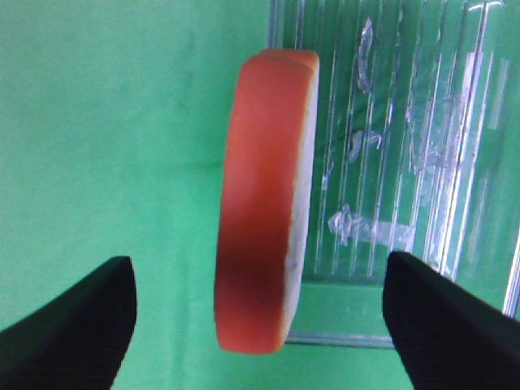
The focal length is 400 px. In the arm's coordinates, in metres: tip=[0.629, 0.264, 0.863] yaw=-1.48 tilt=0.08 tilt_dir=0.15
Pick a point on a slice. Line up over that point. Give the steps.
Slice: at (264, 204)
Spot straight below the gripper: (258, 282)
Error right in the picture ≈ 0.002 m
Error up in the picture ≈ 0.028 m
Picture right, in the arm's axes = (cos(yaw), sin(yaw)) = (cos(-1.48), sin(-1.48)) = (0.091, -0.996)
Picture up, in the arm's axes = (-sin(yaw), cos(yaw)) = (0.996, 0.091)
Move = error right * picture right + error up * picture up = 0.002 * (0.091, -0.996) + 0.028 * (0.996, 0.091) = (0.028, 0.001) m
Goal = tip + move = (0.629, 0.264) + (0.028, 0.001) = (0.657, 0.265) m
Distance to move = sqrt(0.028^2 + 0.001^2) = 0.028 m
Lined up already (within 0.02 m)? 0.028 >= 0.02, so no
